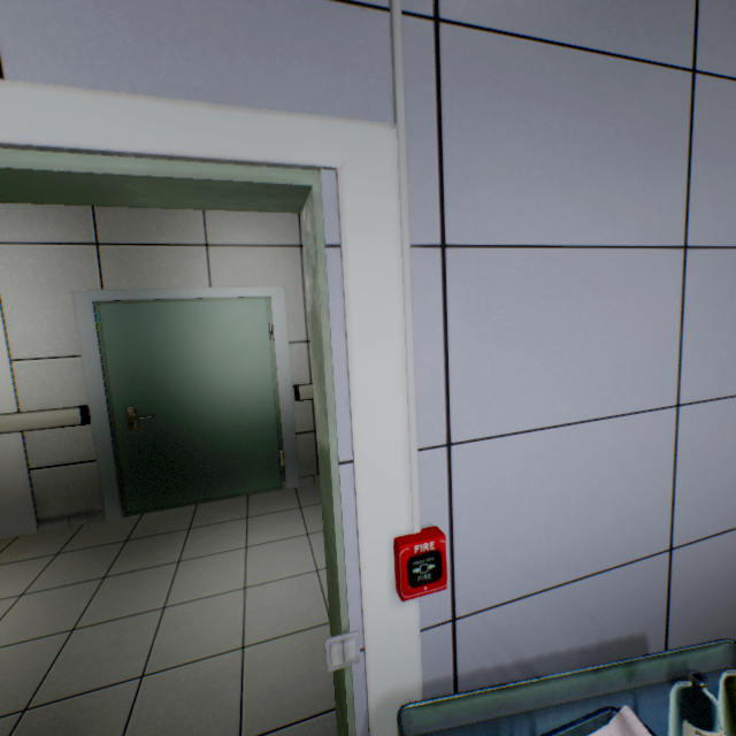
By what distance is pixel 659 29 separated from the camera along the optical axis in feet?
3.28

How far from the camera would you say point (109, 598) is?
250 cm

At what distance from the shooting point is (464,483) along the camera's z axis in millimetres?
962

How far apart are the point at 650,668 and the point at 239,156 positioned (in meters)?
1.53

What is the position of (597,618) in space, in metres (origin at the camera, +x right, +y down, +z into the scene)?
(0.72, 0.79, 1.16)

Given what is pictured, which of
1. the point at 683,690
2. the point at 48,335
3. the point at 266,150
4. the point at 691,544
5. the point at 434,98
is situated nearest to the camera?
the point at 266,150

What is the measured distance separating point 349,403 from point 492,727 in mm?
816

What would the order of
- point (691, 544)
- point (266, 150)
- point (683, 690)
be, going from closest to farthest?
point (266, 150) → point (683, 690) → point (691, 544)

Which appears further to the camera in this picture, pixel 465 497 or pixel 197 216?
pixel 197 216

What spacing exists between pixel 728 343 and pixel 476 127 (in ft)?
3.62

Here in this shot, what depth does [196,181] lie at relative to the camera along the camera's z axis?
73 centimetres

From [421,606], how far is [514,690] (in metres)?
0.27

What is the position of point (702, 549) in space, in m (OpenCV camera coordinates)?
(1.16, 0.63, 1.28)

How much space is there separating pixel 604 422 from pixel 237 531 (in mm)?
3125

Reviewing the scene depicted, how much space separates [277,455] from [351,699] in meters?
3.21

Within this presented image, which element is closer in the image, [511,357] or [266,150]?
[266,150]

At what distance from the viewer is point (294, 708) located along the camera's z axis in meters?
1.72

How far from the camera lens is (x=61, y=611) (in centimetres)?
241

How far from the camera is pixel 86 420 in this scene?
11.2 ft

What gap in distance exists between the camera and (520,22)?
88 centimetres

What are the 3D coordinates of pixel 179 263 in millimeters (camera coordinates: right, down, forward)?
(-1816, -1005, 3555)

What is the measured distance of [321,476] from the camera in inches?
40.3
